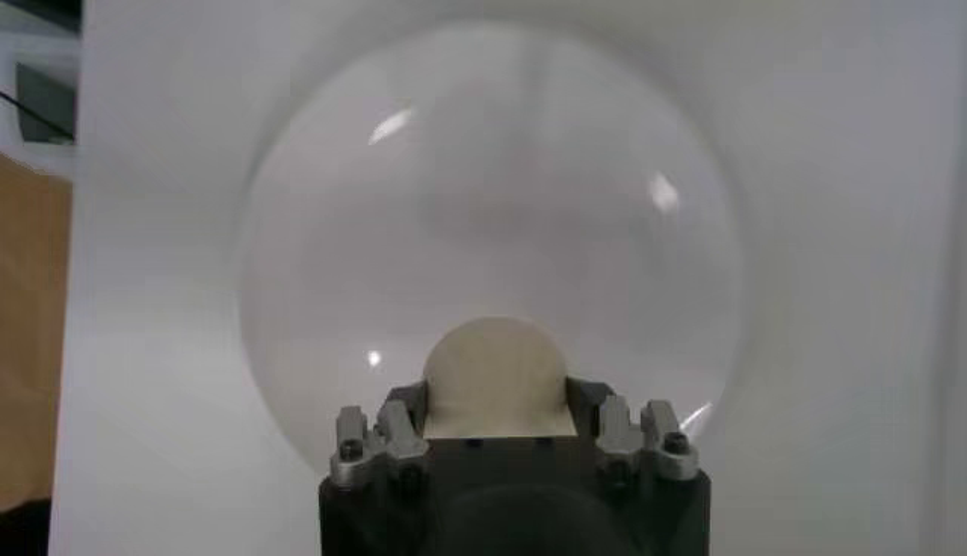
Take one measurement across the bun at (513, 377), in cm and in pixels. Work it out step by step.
True size ≈ 6.5 cm
Opposite edges: (426, 378), (566, 377)
Size in pixels = sqrt((566 - 426)^2 + (378 - 377)^2) = 140 px
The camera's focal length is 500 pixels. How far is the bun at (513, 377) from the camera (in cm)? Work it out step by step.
Depth = focal length * true size / size in pixels = 500 * 6.5 / 140 = 23.2 cm
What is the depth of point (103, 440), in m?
0.322
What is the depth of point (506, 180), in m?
0.327
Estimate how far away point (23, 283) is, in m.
1.049
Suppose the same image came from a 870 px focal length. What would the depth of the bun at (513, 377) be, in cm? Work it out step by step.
Depth = focal length * true size / size in pixels = 870 * 6.5 / 140 = 40.4 cm
